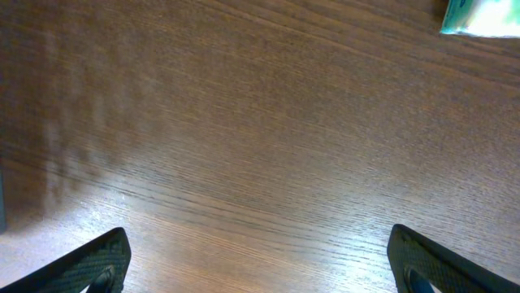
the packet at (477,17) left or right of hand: right
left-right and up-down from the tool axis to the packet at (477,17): right 10.4 cm, up 7.3 cm
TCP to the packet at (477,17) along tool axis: 6.8 cm
